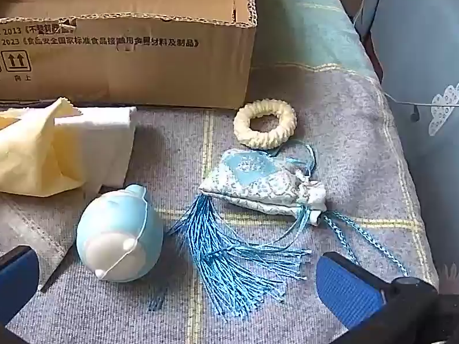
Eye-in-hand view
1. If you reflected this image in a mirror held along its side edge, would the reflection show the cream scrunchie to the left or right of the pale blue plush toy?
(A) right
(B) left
(B) left
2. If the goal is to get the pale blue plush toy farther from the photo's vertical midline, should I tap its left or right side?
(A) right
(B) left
(A) right
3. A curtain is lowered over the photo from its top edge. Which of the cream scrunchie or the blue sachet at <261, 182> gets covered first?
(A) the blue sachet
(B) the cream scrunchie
(B) the cream scrunchie
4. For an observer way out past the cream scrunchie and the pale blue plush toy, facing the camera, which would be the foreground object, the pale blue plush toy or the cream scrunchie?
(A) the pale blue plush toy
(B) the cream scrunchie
(B) the cream scrunchie
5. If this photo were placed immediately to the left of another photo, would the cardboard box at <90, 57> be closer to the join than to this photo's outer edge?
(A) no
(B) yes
(A) no
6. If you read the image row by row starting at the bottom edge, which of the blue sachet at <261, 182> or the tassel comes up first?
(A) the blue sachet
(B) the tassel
(B) the tassel
